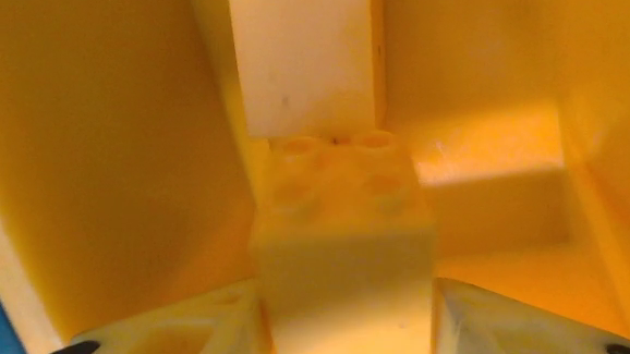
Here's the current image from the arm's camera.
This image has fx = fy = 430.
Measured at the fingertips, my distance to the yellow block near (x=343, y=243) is 3 cm.
